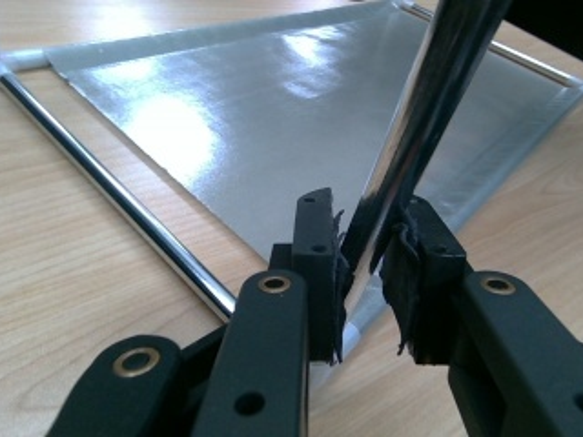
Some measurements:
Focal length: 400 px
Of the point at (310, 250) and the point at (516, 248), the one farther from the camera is the point at (516, 248).
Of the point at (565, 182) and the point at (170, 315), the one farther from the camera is the point at (565, 182).
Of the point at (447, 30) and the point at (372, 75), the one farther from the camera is the point at (372, 75).
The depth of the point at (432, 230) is 0.083 metres.
